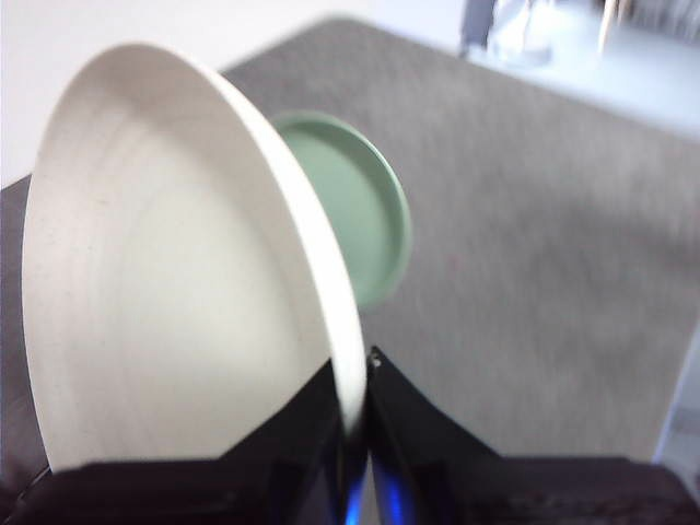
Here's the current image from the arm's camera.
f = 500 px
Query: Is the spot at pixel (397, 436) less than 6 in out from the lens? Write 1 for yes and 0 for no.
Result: 1
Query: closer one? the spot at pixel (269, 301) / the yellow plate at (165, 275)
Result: the spot at pixel (269, 301)
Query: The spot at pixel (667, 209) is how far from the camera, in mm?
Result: ~633 mm
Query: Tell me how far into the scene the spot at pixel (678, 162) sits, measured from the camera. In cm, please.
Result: ~69.6 cm
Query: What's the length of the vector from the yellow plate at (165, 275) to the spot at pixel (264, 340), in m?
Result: ~0.058 m
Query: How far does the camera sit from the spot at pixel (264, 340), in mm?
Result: ~175 mm
